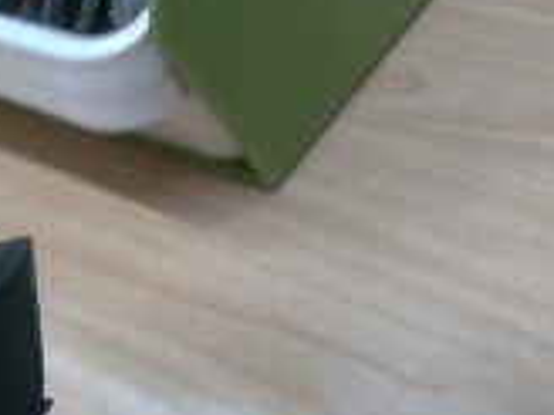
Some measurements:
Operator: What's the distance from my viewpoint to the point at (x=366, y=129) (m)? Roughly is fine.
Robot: 0.21 metres
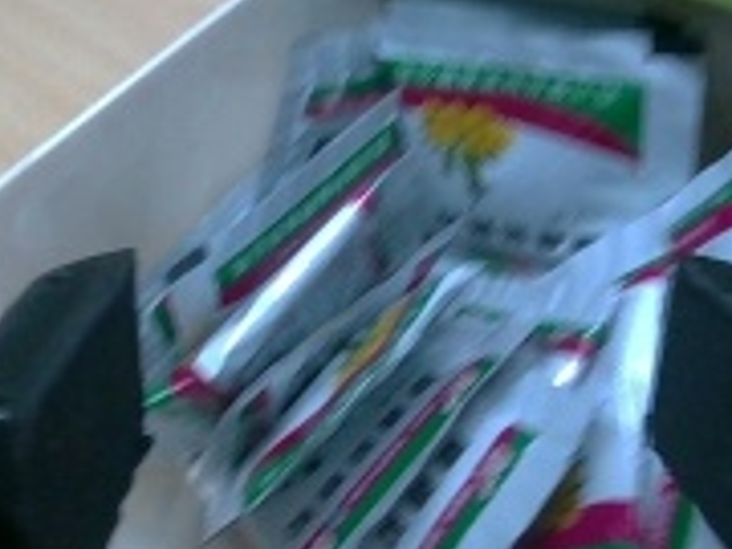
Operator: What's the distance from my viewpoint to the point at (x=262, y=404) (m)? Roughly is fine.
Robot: 0.18 metres
